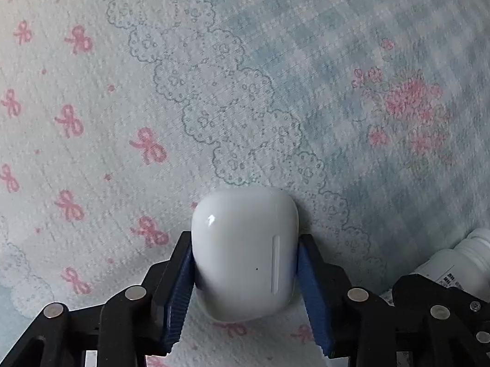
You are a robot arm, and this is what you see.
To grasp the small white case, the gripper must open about 4 centimetres.
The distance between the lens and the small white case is 10 centimetres.
